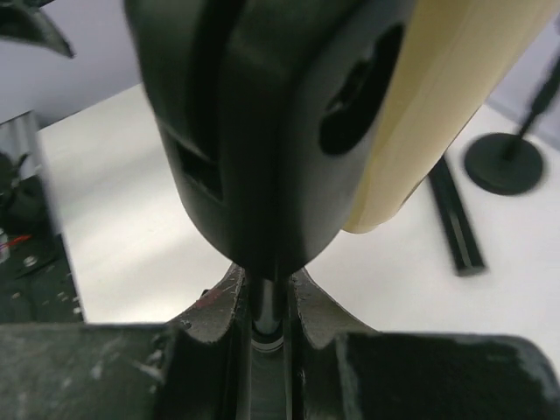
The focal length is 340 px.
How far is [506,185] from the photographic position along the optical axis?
469 mm

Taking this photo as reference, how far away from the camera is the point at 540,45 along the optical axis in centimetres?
48.9

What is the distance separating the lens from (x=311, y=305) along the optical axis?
88mm

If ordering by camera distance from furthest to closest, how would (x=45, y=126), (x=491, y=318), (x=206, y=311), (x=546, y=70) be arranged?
(x=45, y=126)
(x=546, y=70)
(x=491, y=318)
(x=206, y=311)

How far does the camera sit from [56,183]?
23.78 inches

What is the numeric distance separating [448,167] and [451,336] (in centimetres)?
49.4

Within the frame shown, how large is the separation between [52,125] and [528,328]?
0.865 metres

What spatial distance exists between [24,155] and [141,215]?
313 mm

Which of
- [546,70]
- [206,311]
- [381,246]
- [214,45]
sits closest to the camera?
[214,45]

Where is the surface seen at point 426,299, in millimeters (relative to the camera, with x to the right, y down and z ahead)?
(178, 106, 415)

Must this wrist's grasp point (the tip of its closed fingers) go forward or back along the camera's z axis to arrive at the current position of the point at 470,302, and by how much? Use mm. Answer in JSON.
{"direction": "forward", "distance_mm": 257}

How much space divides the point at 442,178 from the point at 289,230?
0.459 metres

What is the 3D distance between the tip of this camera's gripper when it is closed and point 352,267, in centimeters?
32.1

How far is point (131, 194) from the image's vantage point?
0.567 metres

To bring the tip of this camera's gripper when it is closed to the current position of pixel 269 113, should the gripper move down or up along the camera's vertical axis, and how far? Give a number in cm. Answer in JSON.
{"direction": "up", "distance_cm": 3.3}

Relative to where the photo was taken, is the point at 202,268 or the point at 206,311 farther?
the point at 202,268

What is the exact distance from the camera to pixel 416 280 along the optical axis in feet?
1.406

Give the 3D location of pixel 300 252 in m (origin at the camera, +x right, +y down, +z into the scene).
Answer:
(0.004, 0.008, 0.074)

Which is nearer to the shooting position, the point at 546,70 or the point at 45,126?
the point at 546,70

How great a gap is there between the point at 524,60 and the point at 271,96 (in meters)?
0.644

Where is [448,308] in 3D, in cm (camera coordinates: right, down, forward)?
(20.1, 11.4, 40.6)

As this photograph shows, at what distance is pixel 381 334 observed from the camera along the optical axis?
0.112ft

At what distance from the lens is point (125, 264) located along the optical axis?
49.7cm

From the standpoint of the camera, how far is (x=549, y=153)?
19.81 inches

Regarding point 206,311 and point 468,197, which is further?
point 468,197

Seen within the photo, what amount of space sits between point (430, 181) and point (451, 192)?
45 mm

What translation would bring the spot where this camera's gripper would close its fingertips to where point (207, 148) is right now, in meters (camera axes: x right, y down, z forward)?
(-0.008, -0.030, -0.095)
